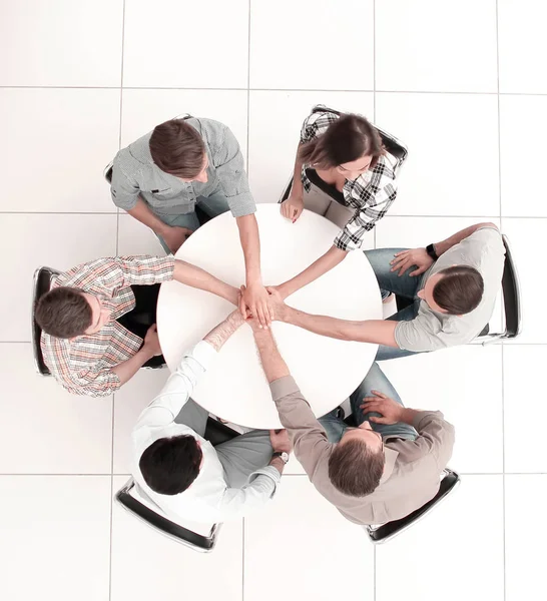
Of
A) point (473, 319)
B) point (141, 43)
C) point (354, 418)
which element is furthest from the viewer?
point (141, 43)

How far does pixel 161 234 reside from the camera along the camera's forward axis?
2.00 metres

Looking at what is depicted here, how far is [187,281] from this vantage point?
171 centimetres

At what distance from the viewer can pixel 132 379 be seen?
7.72 ft

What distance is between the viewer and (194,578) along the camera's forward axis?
90.7 inches

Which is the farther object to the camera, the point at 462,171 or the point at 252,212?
the point at 462,171

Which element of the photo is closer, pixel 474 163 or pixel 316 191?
pixel 316 191

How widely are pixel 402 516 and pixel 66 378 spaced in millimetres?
1252

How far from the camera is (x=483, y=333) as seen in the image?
78.4 inches

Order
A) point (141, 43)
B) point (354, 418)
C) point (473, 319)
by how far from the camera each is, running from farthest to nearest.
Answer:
point (141, 43)
point (354, 418)
point (473, 319)

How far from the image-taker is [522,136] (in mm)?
2490

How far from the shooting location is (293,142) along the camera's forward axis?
2449 mm

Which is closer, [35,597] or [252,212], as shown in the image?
[252,212]

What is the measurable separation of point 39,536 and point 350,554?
58.9 inches

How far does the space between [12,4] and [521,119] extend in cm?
267

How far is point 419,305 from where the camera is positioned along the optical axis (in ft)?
6.29

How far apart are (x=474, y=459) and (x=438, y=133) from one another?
1.66 m

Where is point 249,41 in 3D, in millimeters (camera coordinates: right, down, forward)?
(-120, -1317, 2443)

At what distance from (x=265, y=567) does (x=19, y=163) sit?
7.64ft

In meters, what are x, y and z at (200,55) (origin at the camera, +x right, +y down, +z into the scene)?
(-0.37, -1.25, 2.44)

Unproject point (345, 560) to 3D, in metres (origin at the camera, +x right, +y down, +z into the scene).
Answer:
(0.35, 1.26, 2.33)

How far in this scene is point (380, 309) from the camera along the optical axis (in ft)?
5.81

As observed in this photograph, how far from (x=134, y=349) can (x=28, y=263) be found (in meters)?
0.90
